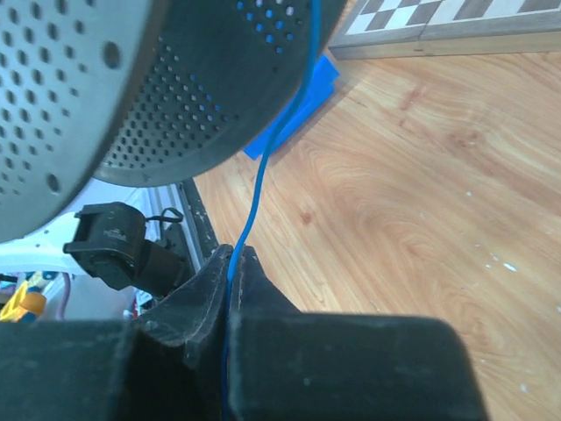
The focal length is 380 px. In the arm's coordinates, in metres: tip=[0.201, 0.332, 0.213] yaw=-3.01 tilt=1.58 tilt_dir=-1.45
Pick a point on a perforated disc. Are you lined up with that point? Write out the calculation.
Perforated disc: at (11, 105)
Where the gripper would land if it went straight down: (231, 253)
Error right in the image ≈ 0.023 m, after correcting for the viewing angle (in raw pixels, the point is left of the landing spot)
Error up in the image ≈ -0.021 m, after correcting for the viewing angle (in raw pixels, the point is above the landing spot)
Image right, in the arm's axes = (cos(yaw), sin(yaw)) = (cos(-3.01), sin(-3.01)) = (-0.991, -0.131)
Image up, in the arm's axes = (-sin(yaw), cos(yaw)) = (0.131, -0.991)
Move = error right × image right + error up × image up = 0.023 × (-0.991, -0.131) + (-0.021) × (0.131, -0.991) = (-0.026, 0.018) m
Goal = tip + move = (0.201, 0.332) + (-0.026, 0.018) = (0.175, 0.350) m
Length of the move = √((-0.026)² + 0.018²) = 0.032 m
Lined up (within 0.02 m)? 0.032 ≥ 0.02, so no
